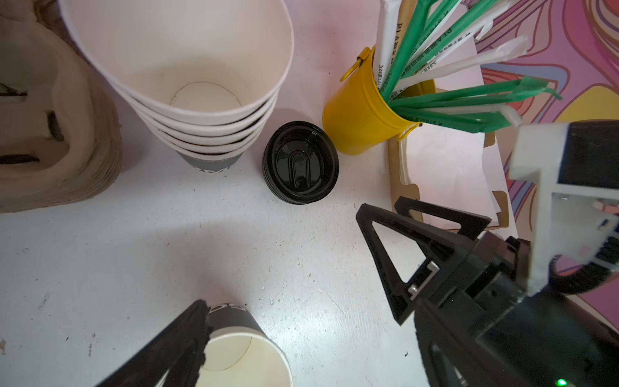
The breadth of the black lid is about 9.2 cm.
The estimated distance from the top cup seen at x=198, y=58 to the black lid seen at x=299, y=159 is 13.6 cm.
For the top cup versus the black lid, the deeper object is the black lid.
